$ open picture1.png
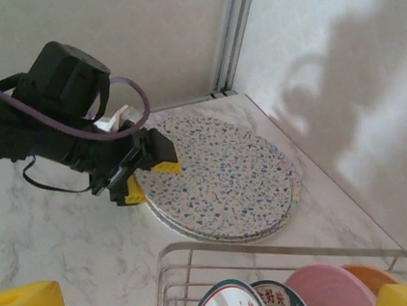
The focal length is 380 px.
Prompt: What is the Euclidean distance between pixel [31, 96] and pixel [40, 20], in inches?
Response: 10.9 inches

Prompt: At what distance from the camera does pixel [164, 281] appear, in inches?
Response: 18.8 inches

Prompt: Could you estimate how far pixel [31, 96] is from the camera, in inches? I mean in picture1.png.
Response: 14.6 inches

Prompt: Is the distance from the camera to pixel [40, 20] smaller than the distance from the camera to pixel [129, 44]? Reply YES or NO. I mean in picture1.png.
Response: YES

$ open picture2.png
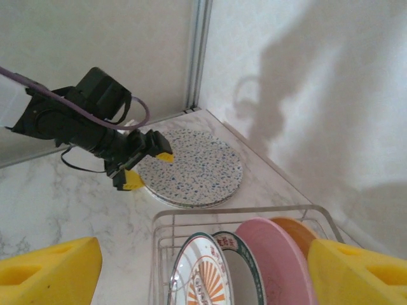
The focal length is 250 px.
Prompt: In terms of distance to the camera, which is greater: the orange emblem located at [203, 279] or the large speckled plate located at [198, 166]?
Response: the large speckled plate

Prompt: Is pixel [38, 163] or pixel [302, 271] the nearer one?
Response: pixel [302, 271]

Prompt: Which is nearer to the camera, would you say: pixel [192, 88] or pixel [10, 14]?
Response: pixel [10, 14]

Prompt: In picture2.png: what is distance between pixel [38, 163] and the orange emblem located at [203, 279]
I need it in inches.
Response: 18.5 inches

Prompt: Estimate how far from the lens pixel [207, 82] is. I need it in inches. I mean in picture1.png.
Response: 34.1 inches

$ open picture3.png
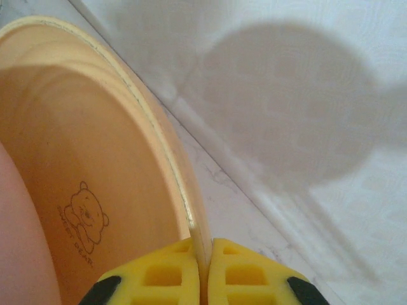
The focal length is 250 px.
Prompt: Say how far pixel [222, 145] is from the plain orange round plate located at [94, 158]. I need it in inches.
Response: 11.4 inches

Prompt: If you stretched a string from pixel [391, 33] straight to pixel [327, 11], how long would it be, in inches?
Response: 2.3 inches

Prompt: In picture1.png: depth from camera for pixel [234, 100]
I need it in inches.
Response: 31.4 inches

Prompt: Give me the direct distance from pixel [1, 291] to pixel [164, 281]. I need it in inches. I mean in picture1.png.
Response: 7.5 inches

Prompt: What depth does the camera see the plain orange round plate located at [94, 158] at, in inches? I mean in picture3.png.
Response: 5.2 inches

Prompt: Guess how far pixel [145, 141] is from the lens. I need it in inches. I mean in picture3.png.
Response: 4.2 inches

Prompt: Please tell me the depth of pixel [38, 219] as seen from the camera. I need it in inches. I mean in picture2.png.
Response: 18.6 inches

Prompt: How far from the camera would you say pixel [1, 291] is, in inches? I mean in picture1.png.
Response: 17.9 inches

